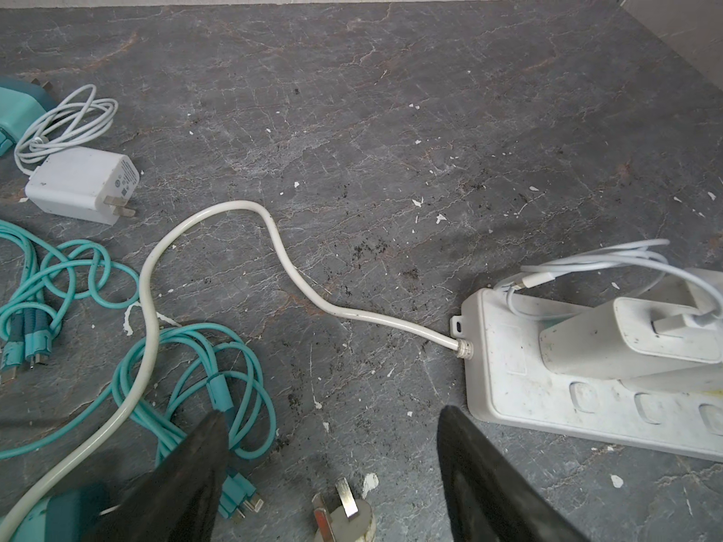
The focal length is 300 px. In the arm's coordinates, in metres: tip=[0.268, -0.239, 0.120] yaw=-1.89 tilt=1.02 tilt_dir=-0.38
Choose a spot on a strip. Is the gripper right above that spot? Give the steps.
Strip: pixel (510, 375)
Spot straight below the gripper: (315, 442)
Offset right in the picture ≈ 0.119 m
Offset up in the picture ≈ 0.034 m
Picture right, in the arm's axes = (cos(yaw), sin(yaw)) = (cos(-1.89), sin(-1.89)) = (-0.314, -0.949)
Picture up, in the arm's axes = (-sin(yaw), cos(yaw)) = (0.949, -0.314)
Move = offset right · picture right + offset up · picture up = 0.119 · (-0.314, -0.949) + 0.034 · (0.949, -0.314) = (-0.005, -0.124) m
Target = tip + move = (0.268, -0.239) + (-0.005, -0.124) = (0.263, -0.363) m
Distance to move = √((-0.005)² + (-0.124)²) = 0.124 m
Lined up (within 0.02 m)? 0.124 ≥ 0.02, so no
